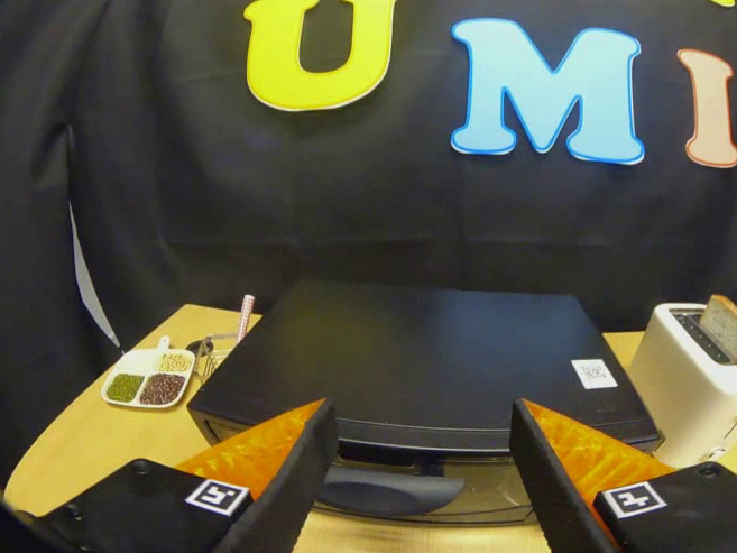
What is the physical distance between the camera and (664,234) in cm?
52.1

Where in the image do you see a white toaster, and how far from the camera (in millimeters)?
(700, 393), 223 millimeters

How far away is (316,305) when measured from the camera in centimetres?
35.2

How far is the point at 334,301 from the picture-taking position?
0.360 metres

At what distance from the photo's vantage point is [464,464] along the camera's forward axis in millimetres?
185

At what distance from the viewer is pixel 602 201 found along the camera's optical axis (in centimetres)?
52.6

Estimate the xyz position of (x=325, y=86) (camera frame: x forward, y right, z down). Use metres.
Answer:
(0.533, -0.088, -0.364)

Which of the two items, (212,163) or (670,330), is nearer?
(670,330)

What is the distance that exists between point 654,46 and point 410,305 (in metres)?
0.705

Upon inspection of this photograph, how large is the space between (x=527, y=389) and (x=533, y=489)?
0.464ft

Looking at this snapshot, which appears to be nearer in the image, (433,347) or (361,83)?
(433,347)

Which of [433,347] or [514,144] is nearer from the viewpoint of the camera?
[433,347]

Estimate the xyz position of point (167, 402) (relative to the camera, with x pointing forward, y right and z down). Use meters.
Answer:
(0.422, -0.293, 0.203)

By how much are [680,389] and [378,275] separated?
20.59 inches

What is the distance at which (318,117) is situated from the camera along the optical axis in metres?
0.557

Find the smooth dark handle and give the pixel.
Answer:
(387, 492)

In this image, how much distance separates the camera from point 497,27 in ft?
1.426

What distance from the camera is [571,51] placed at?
1.379ft

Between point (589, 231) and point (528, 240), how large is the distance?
0.119 m

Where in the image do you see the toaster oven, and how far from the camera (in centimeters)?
(426, 365), 25.9 centimeters

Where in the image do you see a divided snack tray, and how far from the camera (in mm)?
[149, 381], 458 mm
